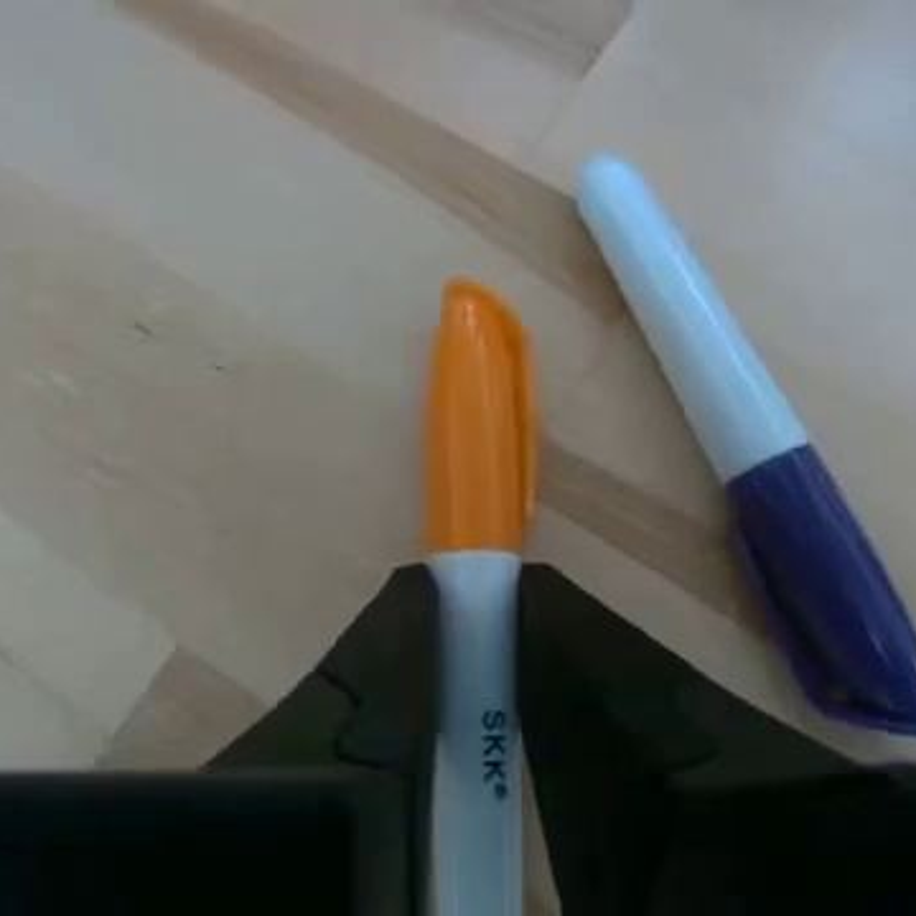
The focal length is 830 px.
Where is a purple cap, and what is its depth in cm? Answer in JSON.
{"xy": [838, 614], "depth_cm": 9.4}
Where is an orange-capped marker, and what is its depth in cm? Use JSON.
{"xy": [482, 382], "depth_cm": 10.2}
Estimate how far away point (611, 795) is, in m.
0.070
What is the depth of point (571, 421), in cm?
10.8
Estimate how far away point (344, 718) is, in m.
0.066
